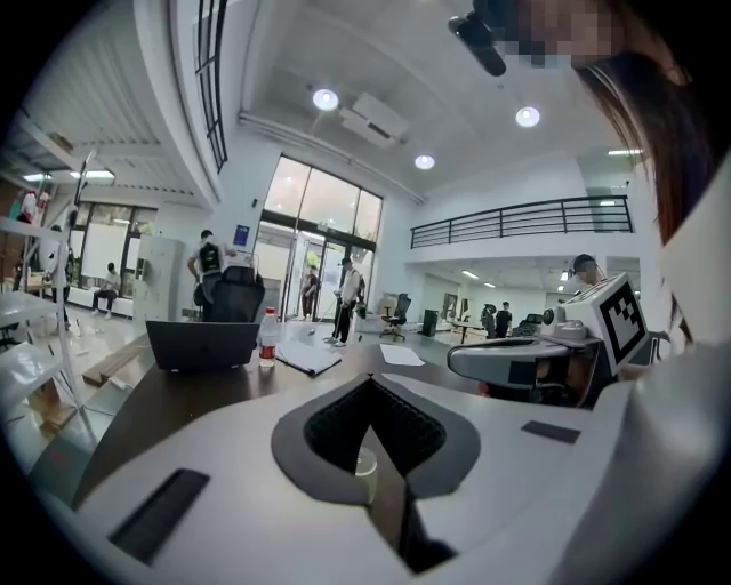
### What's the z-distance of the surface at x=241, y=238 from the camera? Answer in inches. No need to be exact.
121 in

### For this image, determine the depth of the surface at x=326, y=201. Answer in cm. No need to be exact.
437 cm

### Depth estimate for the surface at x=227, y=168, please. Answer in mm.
2636 mm

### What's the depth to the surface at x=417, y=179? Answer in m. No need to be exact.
5.00 m

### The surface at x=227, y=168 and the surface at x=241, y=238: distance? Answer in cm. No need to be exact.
163 cm

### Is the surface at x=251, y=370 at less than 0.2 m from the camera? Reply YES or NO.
NO

